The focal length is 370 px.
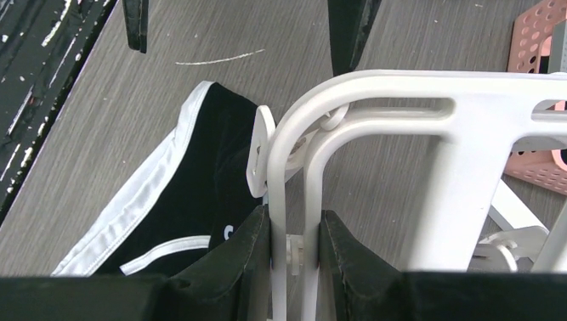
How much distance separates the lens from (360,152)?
35.3cm

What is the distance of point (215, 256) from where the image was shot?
94mm

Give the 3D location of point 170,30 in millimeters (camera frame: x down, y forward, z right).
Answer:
(-112, 324, -96)

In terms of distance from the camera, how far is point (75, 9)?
0.31 meters

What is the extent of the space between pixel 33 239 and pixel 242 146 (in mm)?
171

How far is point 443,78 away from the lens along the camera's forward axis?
105 mm

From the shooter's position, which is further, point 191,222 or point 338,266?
point 191,222

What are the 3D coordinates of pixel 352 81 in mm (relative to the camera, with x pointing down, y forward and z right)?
(-22, 105, 20)

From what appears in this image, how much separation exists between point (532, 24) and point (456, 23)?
0.266 feet

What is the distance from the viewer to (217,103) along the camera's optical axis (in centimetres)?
32.1

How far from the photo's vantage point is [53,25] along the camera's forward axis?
299 mm

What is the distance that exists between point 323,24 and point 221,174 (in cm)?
17.8

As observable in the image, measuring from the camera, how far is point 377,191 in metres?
0.35

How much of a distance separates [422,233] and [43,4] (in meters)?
0.33

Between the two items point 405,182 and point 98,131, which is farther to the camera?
point 405,182

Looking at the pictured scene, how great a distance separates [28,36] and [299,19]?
0.736 feet

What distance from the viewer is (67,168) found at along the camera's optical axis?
0.29 meters

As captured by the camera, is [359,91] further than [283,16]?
No

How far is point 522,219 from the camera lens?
0.37 m

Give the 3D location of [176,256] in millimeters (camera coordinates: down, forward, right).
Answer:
(77, 294, -85)

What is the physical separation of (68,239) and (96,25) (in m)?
0.17

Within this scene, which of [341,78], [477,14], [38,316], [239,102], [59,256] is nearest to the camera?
[38,316]

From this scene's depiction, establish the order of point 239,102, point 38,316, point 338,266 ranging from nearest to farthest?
point 38,316
point 338,266
point 239,102
